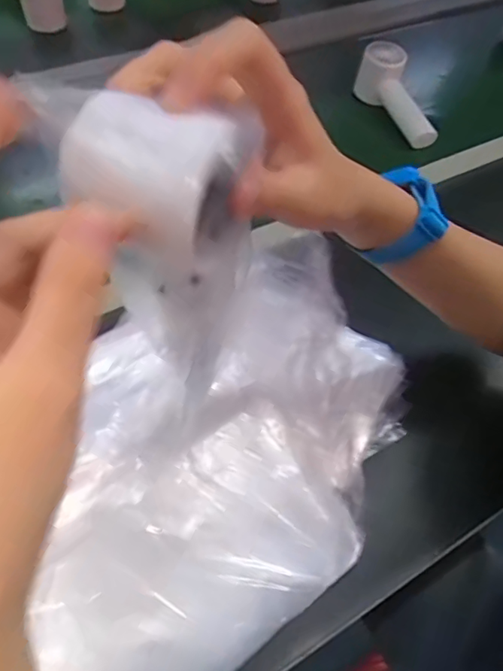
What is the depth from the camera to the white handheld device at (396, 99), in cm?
68.9
